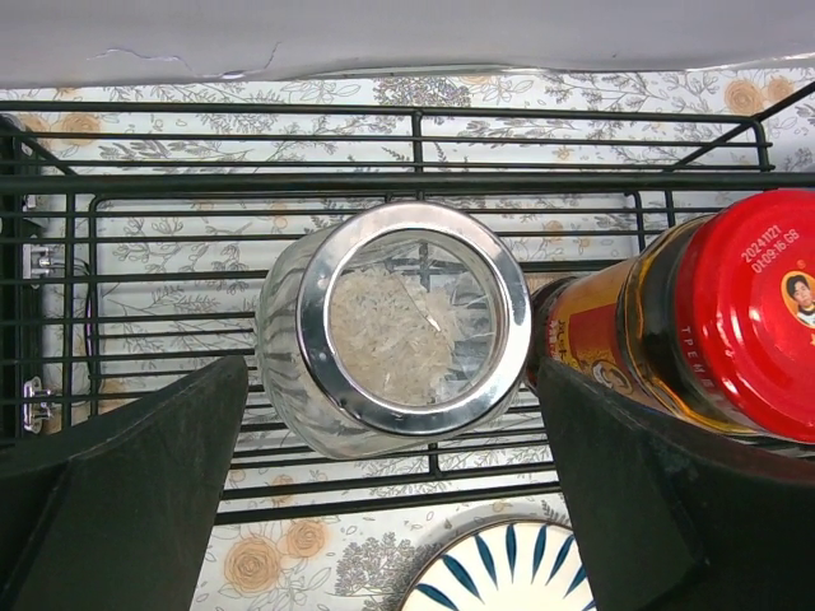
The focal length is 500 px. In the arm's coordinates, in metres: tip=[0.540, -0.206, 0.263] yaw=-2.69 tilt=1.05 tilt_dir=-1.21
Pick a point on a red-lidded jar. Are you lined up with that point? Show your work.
Red-lidded jar: pixel (697, 327)
Going straight down, the gripper lands at: (392, 370)
Gap right in the image ≈ 0.071 m
Gap up in the image ≈ 0.009 m
Image right, in the arm's axes = (cos(yaw), sin(yaw)) = (cos(-2.69), sin(-2.69)) = (-0.900, -0.436)
Image up, in the arm's axes = (-sin(yaw), cos(yaw)) = (0.436, -0.900)
Move = gap right × image right + gap up × image up = 0.071 × (-0.900, -0.436) + 0.009 × (0.436, -0.900) = (-0.060, -0.039) m
Target = tip + move = (0.540, -0.206) + (-0.060, -0.039) = (0.480, -0.245) m
Distance to move = √((-0.060)² + (-0.039)²) = 0.072 m
Lined up (within 0.02 m)? 0.072 ≥ 0.02, so no
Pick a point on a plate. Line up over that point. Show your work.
Plate: pixel (511, 565)
Going straight down, the gripper lands at: (392, 370)
Gap right in the image ≈ 0.127 m
Gap up in the image ≈ -0.134 m
Image right, in the arm's axes = (cos(yaw), sin(yaw)) = (cos(-2.69), sin(-2.69)) = (-0.900, -0.436)
Image up, in the arm's axes = (-sin(yaw), cos(yaw)) = (0.436, -0.900)
Move = gap right × image right + gap up × image up = 0.127 × (-0.900, -0.436) + (-0.134) × (0.436, -0.900) = (-0.173, 0.065) m
Target = tip + move = (0.540, -0.206) + (-0.173, 0.065) = (0.367, -0.141) m
Distance to move = √((-0.173)² + 0.065²) = 0.185 m
Lined up to begin with (within 0.02 m)? 0.185 ≥ 0.02, so no
